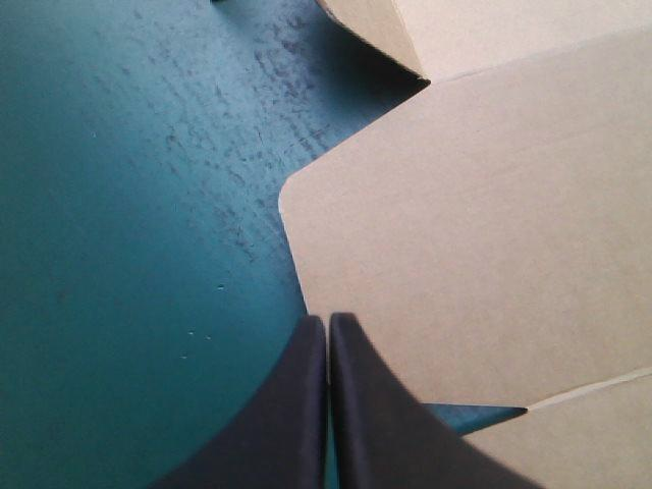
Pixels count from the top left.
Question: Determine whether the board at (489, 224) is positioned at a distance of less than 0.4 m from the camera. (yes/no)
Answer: yes

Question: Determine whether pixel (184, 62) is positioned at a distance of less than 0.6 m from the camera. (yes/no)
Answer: yes

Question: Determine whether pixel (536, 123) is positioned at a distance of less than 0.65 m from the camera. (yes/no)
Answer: yes

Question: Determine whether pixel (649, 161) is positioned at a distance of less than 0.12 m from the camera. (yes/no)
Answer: no

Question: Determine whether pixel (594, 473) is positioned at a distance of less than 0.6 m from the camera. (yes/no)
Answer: yes

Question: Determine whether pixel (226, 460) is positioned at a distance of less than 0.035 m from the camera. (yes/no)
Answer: no

